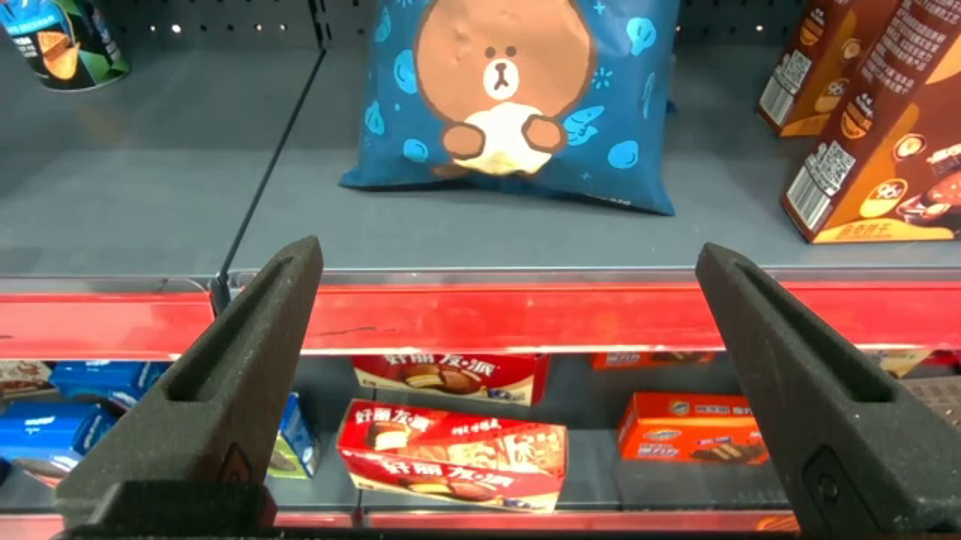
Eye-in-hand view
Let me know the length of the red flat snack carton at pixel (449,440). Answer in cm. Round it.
about 25 centimetres
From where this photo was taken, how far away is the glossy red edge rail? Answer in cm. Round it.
about 29 centimetres
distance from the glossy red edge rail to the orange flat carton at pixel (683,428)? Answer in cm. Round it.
about 43 centimetres
